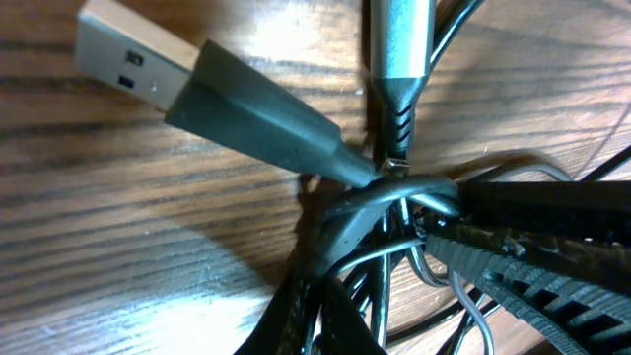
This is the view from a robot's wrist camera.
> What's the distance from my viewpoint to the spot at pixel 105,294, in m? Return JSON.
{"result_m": 0.069}
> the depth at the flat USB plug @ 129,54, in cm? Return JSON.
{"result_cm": 4.1}
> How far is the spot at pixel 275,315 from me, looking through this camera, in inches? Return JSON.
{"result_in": 2.7}
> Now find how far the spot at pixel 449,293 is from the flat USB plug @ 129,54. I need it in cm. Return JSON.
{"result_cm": 16.7}
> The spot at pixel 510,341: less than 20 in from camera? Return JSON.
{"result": true}
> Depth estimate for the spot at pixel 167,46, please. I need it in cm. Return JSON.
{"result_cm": 4.1}
